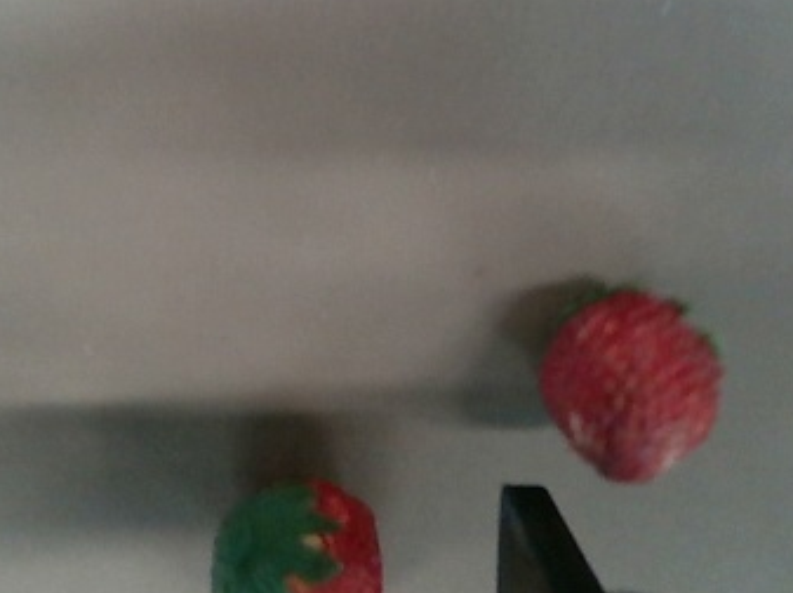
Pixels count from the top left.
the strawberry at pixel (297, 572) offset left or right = Right: 1.0 cm.
